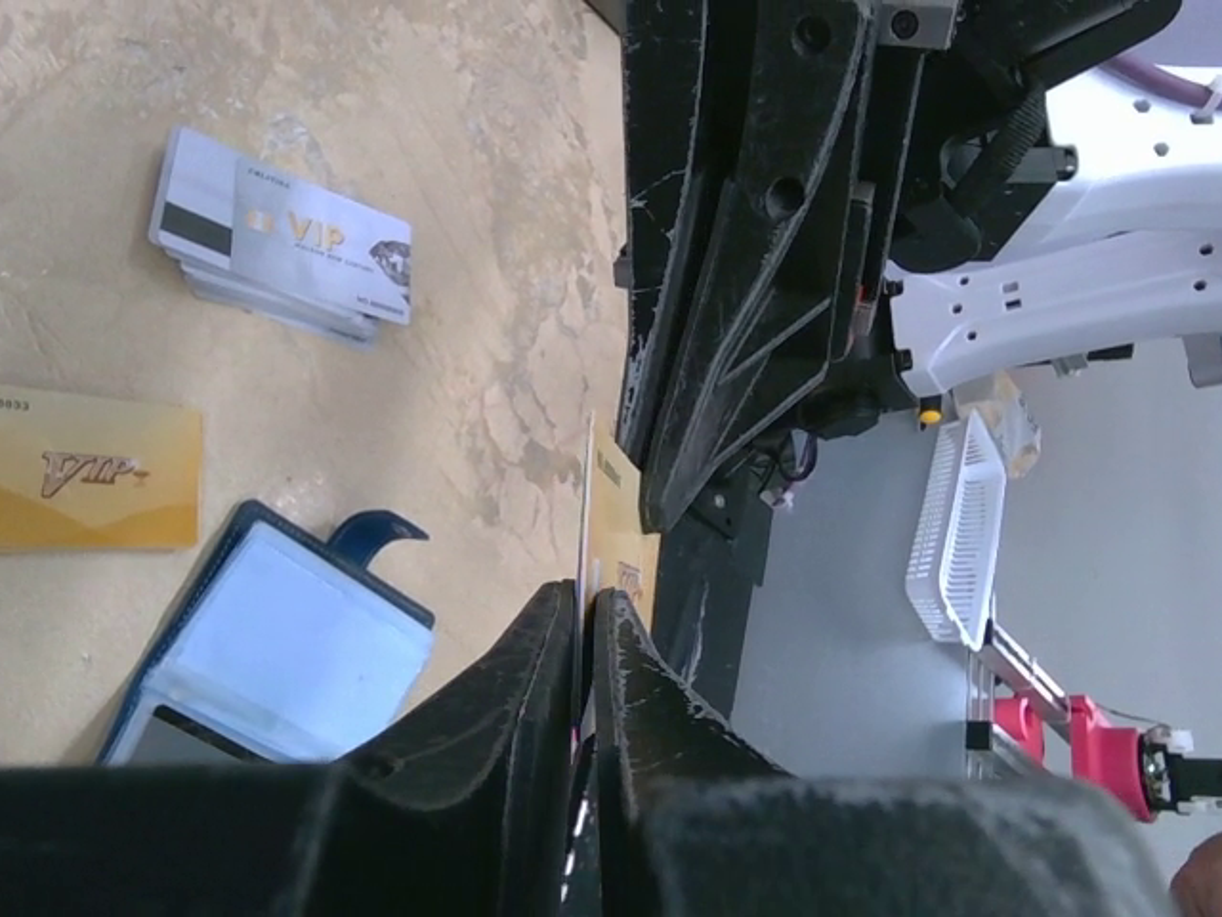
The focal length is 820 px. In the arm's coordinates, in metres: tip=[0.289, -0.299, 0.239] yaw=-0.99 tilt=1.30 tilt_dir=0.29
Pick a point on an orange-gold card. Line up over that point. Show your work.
Orange-gold card: pixel (33, 469)
Where the gripper would land: (155, 670)
Error right in the picture ≈ -0.051 m
Error up in the picture ≈ 0.062 m
Picture right, in the arm's axes = (cos(yaw), sin(yaw)) = (cos(-0.99), sin(-0.99)) = (0.549, -0.836)
Picture up, in the arm's axes = (-sin(yaw), cos(yaw)) = (0.836, 0.549)
Move = error right × picture right + error up × picture up = -0.051 × (0.549, -0.836) + 0.062 × (0.836, 0.549) = (0.024, 0.077) m
Goal = tip + move = (0.289, -0.299) + (0.024, 0.077) = (0.313, -0.222) m
Length of the move = √(0.024² + 0.077²) = 0.081 m
Lined up before moving (within 0.02 m)? 0.081 ≥ 0.02, so no
